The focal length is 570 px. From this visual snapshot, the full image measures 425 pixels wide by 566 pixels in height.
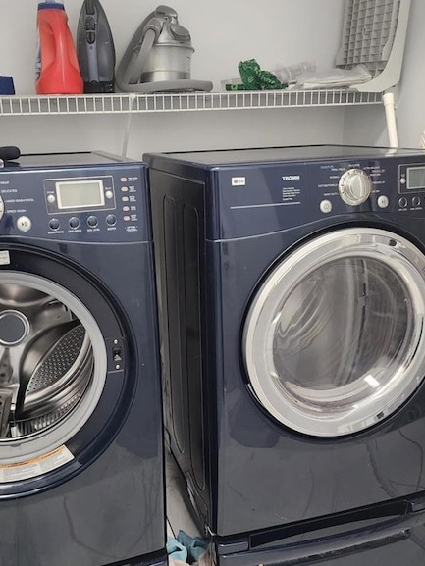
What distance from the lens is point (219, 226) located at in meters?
1.31

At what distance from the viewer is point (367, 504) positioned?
1658 millimetres

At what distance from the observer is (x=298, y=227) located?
1.36m

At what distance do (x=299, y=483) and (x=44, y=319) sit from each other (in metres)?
0.82

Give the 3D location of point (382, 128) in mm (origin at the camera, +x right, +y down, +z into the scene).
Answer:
(612, -557, 2124)

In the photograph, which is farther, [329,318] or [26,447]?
[329,318]

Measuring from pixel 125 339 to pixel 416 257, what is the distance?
0.76 meters

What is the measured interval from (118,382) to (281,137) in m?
1.37

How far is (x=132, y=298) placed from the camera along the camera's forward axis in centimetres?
127

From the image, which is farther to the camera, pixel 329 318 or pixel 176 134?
pixel 176 134

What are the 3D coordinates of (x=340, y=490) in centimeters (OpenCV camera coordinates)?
(35, 58, 161)

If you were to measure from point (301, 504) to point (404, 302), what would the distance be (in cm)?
62

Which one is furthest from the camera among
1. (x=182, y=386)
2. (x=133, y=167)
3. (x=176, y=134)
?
(x=176, y=134)

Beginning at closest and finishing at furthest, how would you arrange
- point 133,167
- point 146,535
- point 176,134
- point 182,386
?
point 133,167 → point 146,535 → point 182,386 → point 176,134

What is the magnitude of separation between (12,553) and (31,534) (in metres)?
0.07

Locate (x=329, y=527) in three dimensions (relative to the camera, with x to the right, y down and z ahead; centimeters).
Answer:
(33, 70, 164)

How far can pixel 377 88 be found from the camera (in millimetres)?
1972

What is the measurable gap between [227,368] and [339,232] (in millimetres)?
422

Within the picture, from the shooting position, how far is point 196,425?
1.65 m

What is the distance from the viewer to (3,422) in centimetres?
139

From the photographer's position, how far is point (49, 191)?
1168 mm

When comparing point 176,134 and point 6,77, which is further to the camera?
point 176,134

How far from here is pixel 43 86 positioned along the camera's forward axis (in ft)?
5.71
